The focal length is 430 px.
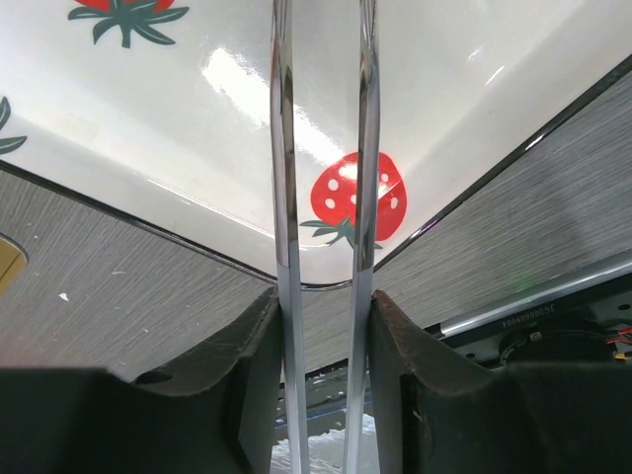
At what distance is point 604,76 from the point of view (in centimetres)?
13.5

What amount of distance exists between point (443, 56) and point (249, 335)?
117 mm

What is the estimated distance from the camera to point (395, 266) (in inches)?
9.72

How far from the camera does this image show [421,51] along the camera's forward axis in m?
0.150

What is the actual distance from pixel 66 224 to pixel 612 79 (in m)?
0.272

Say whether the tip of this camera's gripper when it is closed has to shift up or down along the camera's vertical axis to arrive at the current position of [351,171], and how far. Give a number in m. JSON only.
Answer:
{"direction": "up", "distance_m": 0.050}

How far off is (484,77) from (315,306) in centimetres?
18.1

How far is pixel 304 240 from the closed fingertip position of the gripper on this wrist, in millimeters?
84

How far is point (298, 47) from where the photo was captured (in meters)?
0.155

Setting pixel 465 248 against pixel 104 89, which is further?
pixel 465 248

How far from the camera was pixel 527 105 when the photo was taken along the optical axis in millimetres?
154

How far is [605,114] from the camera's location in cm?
16.3

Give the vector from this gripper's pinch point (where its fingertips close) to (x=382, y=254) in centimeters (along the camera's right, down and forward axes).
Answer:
(3.1, -1.1, 6.6)

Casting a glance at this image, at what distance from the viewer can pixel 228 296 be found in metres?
0.291

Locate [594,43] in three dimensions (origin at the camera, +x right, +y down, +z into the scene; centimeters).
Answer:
(9.2, -6.4, 13.7)

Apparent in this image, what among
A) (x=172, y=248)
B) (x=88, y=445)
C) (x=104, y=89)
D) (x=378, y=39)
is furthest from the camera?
(x=172, y=248)

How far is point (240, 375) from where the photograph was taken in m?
0.082

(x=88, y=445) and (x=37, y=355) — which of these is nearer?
(x=88, y=445)

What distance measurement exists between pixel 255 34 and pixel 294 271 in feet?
0.286

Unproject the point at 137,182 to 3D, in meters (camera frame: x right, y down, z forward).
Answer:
(-0.086, -0.027, 0.211)

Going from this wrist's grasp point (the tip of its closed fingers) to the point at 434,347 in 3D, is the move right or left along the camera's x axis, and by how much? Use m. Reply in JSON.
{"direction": "right", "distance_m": 0.022}

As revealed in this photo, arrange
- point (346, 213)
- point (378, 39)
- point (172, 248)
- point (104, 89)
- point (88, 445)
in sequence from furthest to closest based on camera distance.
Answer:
1. point (172, 248)
2. point (346, 213)
3. point (104, 89)
4. point (378, 39)
5. point (88, 445)

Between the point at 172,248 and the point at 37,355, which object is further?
the point at 37,355

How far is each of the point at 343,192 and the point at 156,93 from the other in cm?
9.0

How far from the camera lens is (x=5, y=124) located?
0.193m

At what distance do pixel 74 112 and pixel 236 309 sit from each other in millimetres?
164

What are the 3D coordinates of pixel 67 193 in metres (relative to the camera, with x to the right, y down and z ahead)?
(-0.118, -0.021, 0.207)
